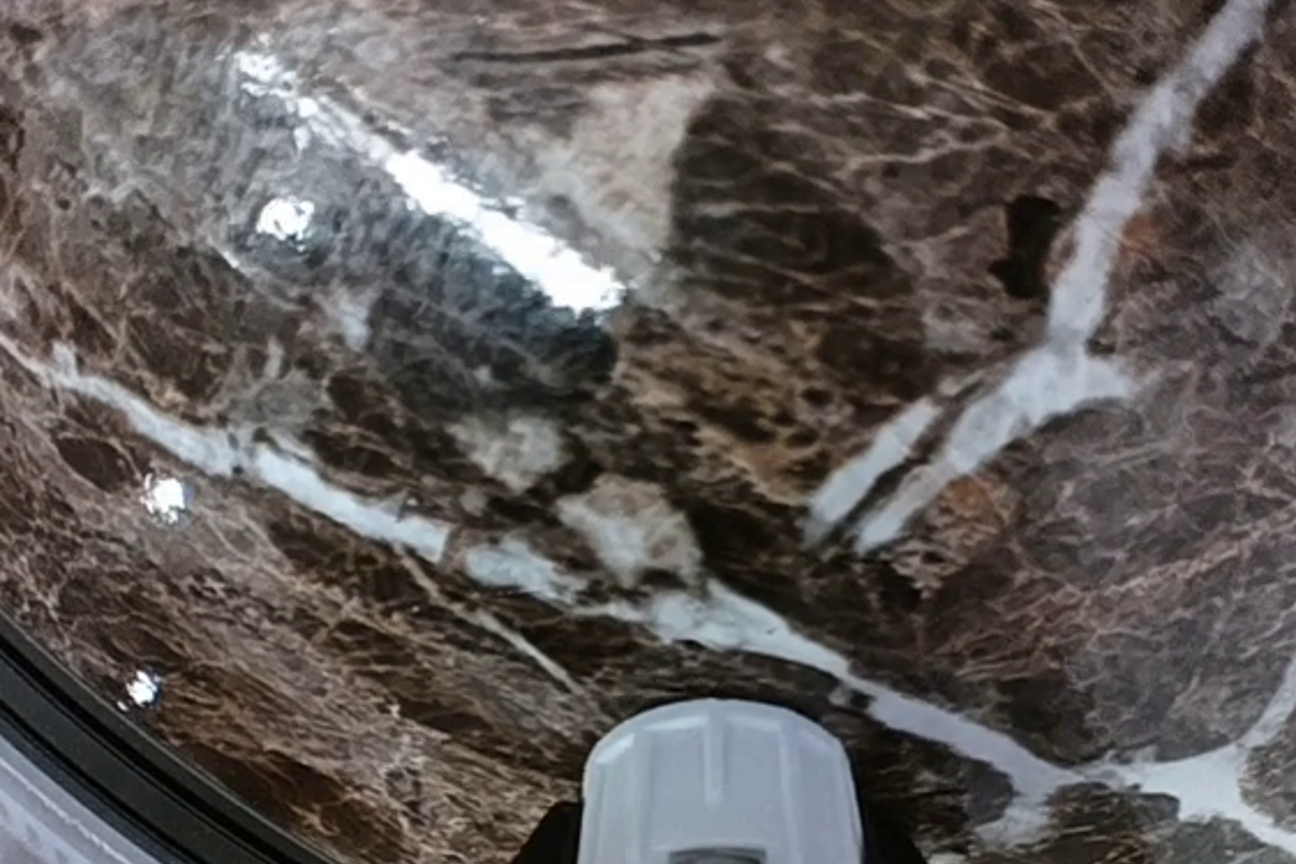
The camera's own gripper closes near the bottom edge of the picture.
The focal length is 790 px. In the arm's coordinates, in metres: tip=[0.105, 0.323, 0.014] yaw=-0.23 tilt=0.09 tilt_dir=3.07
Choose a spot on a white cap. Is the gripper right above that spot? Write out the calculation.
White cap: at (721, 844)
Where the gripper would land: (721, 829)
Error right in the image ≈ 0.002 m
Error up in the image ≈ 0.022 m
Image right, in the arm's axes = (cos(yaw), sin(yaw)) = (cos(-0.23), sin(-0.23)) = (0.974, -0.228)
Image up, in the arm's axes = (-sin(yaw), cos(yaw)) = (0.228, 0.974)
Move = error right × image right + error up × image up = 0.002 × (0.974, -0.228) + 0.022 × (0.228, 0.974) = (0.007, 0.021) m
Target = tip + move = (0.105, 0.323) + (0.007, 0.021) = (0.112, 0.344) m
Length of the move = √(0.007² + 0.021²) = 0.022 m
Lined up (within 0.02 m)? 0.022 ≥ 0.02, so no
